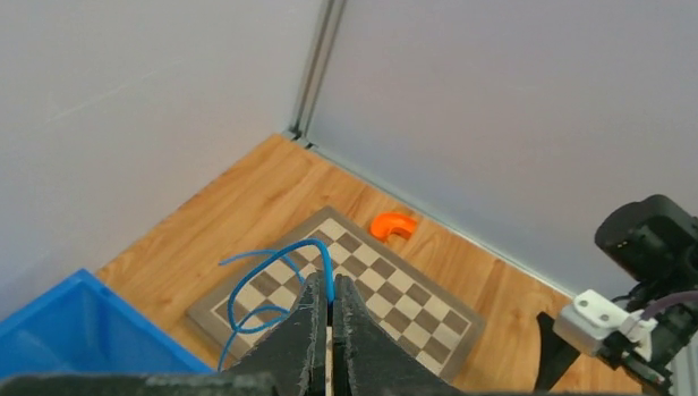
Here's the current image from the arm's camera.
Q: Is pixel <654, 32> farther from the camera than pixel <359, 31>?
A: No.
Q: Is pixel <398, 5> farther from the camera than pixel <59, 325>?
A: Yes.
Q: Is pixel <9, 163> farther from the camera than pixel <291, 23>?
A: No.
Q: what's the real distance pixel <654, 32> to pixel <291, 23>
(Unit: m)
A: 0.489 m.
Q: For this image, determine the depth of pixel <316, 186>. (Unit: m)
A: 0.816 m.
